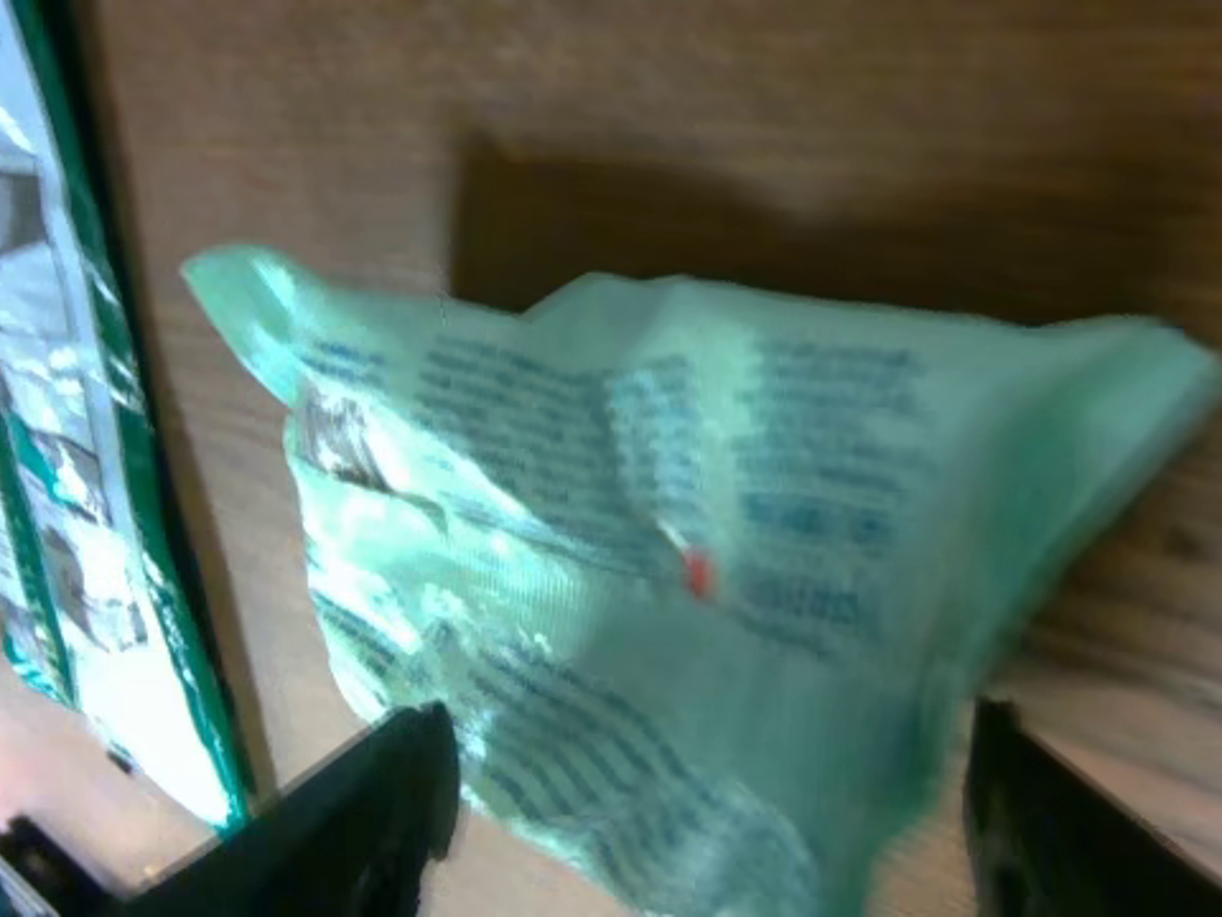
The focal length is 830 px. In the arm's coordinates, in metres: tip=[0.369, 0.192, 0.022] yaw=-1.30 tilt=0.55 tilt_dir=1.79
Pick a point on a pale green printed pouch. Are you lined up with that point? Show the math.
Pale green printed pouch: at (703, 508)
Spot straight below the gripper: (685, 759)
Offset right in the picture ~ 0.000 m
Offset up in the picture ~ 0.031 m
Picture right, in the arm's axes = (cos(yaw), sin(yaw)) = (cos(-1.30), sin(-1.30)) = (0.267, -0.964)
Picture up, in the arm's axes = (-sin(yaw), cos(yaw)) = (0.964, 0.267)
Move = offset right * picture right + offset up * picture up = 0.000 * (0.267, -0.964) + 0.031 * (0.964, 0.267) = (0.030, 0.008) m
Target = tip + move = (0.369, 0.192) + (0.030, 0.008) = (0.399, 0.200) m
Length of the move = sqrt(0.030**2 + 0.008**2) = 0.031 m
Lined up (within 0.02 m)? 0.031 >= 0.02, so no
